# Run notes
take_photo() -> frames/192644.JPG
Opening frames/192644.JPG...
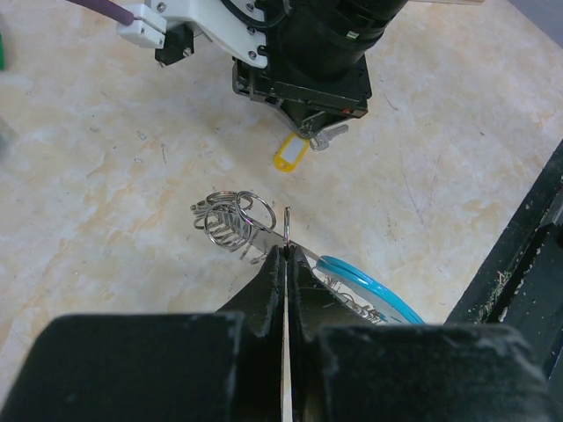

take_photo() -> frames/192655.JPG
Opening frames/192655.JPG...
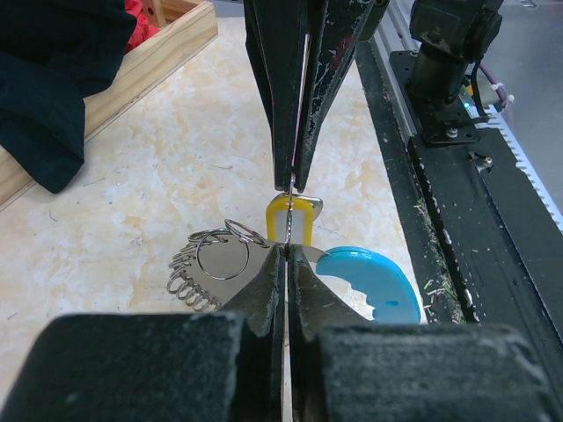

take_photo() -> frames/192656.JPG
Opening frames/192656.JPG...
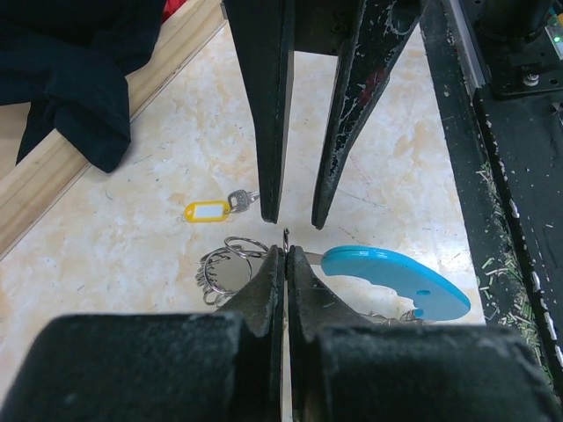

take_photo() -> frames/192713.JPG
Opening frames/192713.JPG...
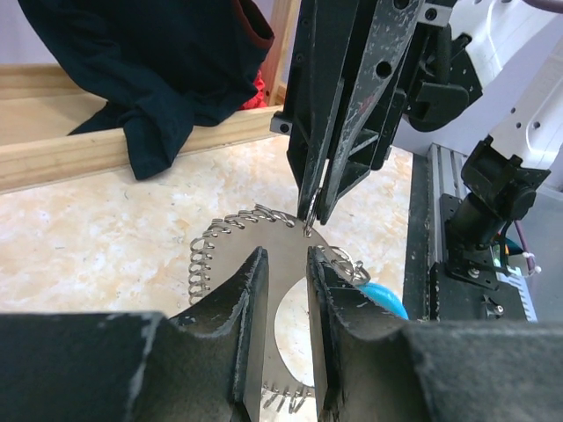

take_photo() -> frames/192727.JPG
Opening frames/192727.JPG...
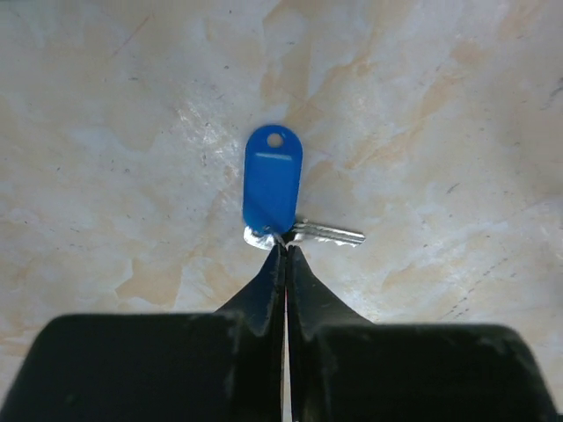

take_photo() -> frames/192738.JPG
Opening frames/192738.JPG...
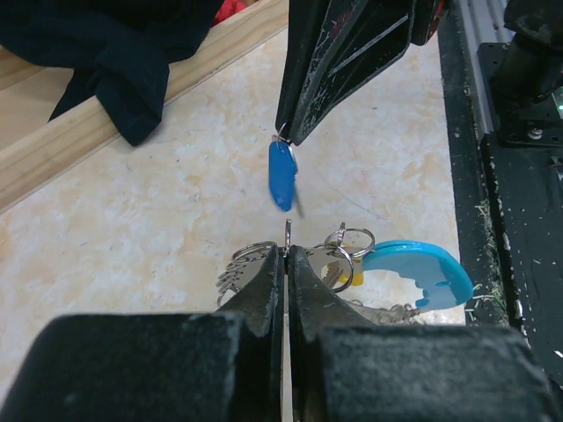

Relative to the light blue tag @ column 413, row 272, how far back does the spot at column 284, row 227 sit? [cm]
17.8 centimeters.
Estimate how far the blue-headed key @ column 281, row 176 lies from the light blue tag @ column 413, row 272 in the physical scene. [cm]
8.1 centimeters.
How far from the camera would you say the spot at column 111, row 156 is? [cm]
40.9 centimeters.
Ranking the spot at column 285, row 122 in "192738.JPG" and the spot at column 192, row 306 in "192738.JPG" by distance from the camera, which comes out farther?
The spot at column 192, row 306 in "192738.JPG".
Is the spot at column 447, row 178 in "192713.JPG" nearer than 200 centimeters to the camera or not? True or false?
True.
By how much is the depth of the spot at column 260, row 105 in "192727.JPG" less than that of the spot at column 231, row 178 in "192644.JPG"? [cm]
18.7 centimeters.
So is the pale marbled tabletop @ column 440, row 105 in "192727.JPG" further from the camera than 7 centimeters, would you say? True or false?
True.
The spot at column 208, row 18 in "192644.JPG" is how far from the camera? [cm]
18.8 centimeters.
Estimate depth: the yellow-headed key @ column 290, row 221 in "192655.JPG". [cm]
15.2 centimeters.
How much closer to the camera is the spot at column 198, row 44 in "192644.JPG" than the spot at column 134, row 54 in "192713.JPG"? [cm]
26.8 centimeters.
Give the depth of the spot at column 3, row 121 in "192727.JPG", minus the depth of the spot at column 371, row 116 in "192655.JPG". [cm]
-33.6 centimeters.
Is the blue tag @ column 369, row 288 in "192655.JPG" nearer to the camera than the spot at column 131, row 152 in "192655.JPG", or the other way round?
The blue tag @ column 369, row 288 in "192655.JPG".
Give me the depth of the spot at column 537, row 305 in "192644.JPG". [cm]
34.3 centimeters.
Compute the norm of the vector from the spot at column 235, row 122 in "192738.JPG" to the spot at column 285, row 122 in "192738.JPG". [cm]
27.9 centimeters.
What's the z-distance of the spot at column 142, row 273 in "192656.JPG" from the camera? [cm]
32.9 centimeters.
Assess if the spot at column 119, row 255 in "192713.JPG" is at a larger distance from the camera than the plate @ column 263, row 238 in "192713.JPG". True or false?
True.
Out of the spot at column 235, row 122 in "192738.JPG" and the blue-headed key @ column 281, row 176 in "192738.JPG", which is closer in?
The blue-headed key @ column 281, row 176 in "192738.JPG".
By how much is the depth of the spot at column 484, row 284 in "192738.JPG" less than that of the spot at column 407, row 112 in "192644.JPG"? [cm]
8.9 centimeters.
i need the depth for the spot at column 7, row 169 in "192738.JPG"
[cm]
35.1 centimeters.
